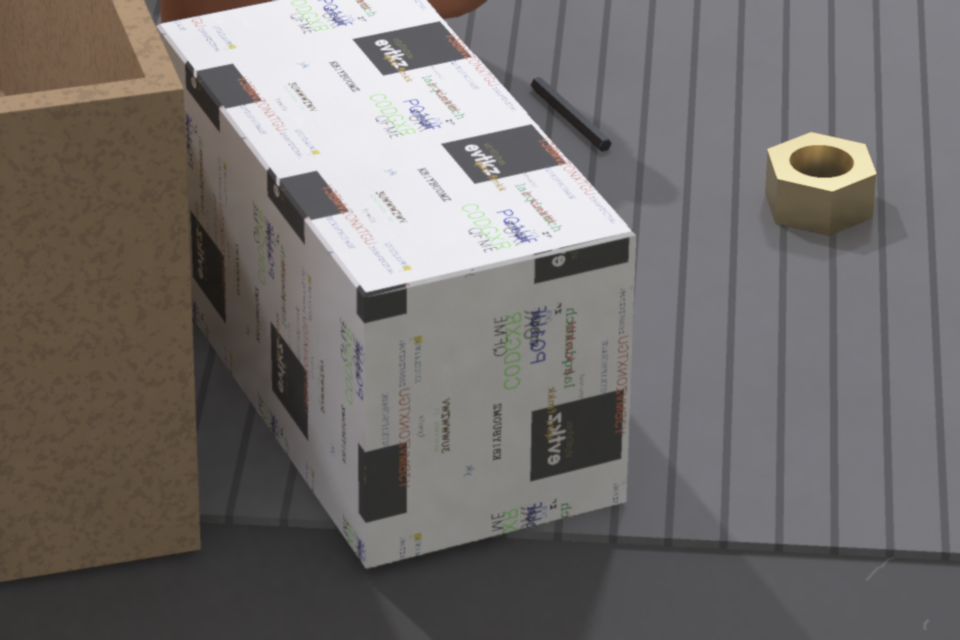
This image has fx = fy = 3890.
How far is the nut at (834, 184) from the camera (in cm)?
100.9
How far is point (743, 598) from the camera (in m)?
0.87
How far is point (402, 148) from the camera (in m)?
0.89
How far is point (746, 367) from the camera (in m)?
0.94
